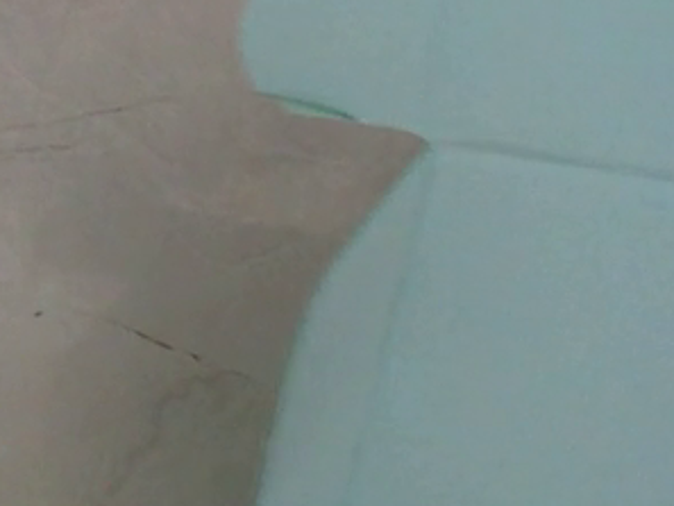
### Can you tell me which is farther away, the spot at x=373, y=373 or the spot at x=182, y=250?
The spot at x=182, y=250 is further away.

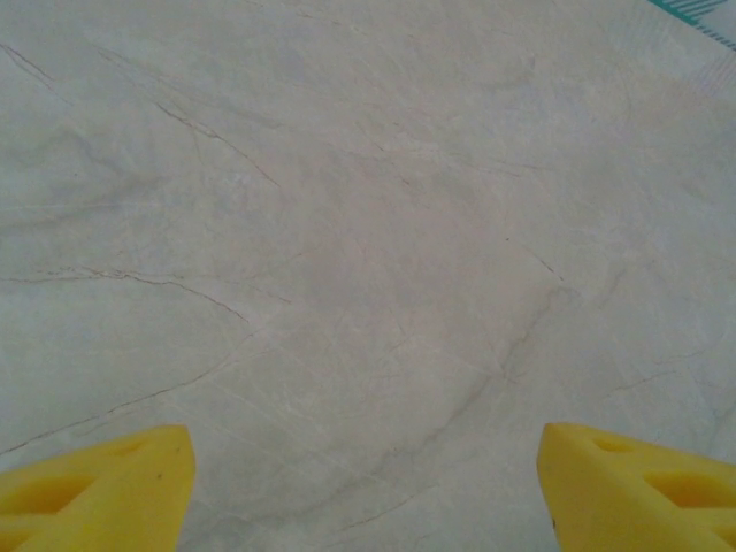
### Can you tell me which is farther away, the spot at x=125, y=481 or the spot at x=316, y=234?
The spot at x=316, y=234 is further away.

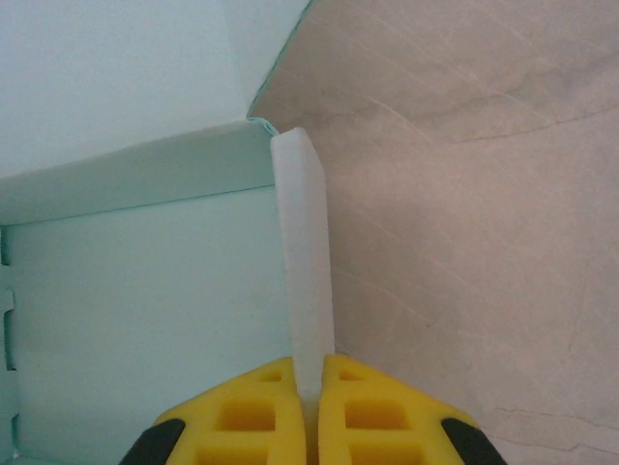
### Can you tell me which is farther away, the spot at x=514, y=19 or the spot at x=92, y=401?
The spot at x=92, y=401 is further away.

